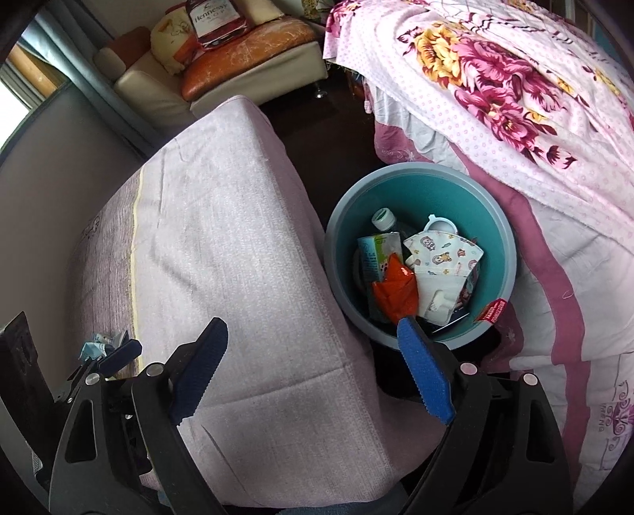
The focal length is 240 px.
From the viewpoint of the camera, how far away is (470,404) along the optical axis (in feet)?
0.163

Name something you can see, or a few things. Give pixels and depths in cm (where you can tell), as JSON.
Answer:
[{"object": "green carton", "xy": [374, 254], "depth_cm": 30.5}, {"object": "teal waste bin", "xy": [503, 234], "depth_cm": 22.5}, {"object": "printed face mask", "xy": [443, 254], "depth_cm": 28.6}, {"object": "floral-draped bed", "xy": [515, 99]}, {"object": "orange wrapper", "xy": [396, 291], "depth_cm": 26.9}, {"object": "bottle cap", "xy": [383, 219], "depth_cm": 33.1}]

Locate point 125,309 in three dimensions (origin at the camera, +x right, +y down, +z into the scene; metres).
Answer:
(-0.283, 0.082, 0.281)

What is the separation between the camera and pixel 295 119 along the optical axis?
1.083 m

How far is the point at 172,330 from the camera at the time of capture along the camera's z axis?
0.240 meters

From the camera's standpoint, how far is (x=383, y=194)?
1.054 ft

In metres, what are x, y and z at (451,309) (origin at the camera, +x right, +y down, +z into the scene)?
(0.167, 0.065, 0.256)

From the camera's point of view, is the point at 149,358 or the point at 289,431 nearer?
the point at 289,431

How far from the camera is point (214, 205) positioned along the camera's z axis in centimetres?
28.5

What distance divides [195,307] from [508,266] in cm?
35.2

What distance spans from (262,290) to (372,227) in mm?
205

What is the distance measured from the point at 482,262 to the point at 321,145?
87.8 centimetres

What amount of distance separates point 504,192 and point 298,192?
0.289 m

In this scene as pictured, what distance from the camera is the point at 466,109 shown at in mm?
209

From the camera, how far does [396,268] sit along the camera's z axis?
0.987 feet

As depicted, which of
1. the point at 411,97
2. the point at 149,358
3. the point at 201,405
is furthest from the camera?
the point at 411,97

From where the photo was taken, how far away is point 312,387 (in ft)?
0.590

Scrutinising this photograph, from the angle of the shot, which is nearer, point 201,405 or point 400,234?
point 201,405
